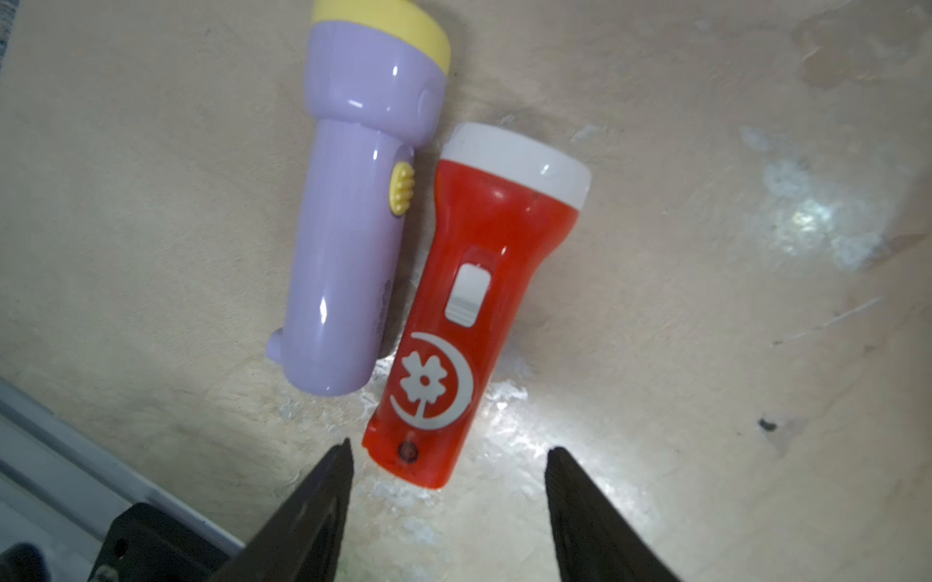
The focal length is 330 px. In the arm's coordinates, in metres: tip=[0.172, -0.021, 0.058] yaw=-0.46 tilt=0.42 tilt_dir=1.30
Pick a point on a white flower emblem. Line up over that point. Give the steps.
White flower emblem: at (428, 372)
Spot straight below the gripper: (456, 439)
Offset right in the picture ≈ -0.009 m
Offset up in the picture ≈ 0.022 m
Picture right, in the arm's axes = (cos(yaw), sin(yaw)) = (cos(-0.46), sin(-0.46)) = (0.896, -0.444)
Picture up, in the arm's axes = (-sin(yaw), cos(yaw)) = (0.444, 0.896)
Move = offset right * picture right + offset up * picture up = -0.009 * (0.896, -0.444) + 0.022 * (0.444, 0.896) = (0.002, 0.024) m
Goal = tip + move = (0.172, -0.021) + (0.002, 0.024) = (0.174, 0.003) m
Distance to move = sqrt(0.002^2 + 0.024^2) = 0.024 m
Already lined up (within 0.02 m)? 0.024 >= 0.02, so no
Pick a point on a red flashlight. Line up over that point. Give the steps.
Red flashlight: at (509, 186)
Spot straight below the gripper: (456, 439)
Offset right in the picture ≈ 0.015 m
Offset up in the picture ≈ 0.075 m
Picture right, in the arm's axes = (cos(yaw), sin(yaw)) = (cos(-0.46), sin(-0.46)) = (0.896, -0.444)
Picture up, in the arm's axes = (-sin(yaw), cos(yaw)) = (0.444, 0.896)
Move = offset right * picture right + offset up * picture up = 0.015 * (0.896, -0.444) + 0.075 * (0.444, 0.896) = (0.047, 0.061) m
Goal = tip + move = (0.172, -0.021) + (0.047, 0.061) = (0.219, 0.040) m
Distance to move = sqrt(0.047^2 + 0.061^2) = 0.077 m
Already lined up (within 0.02 m)? 0.077 >= 0.02, so no
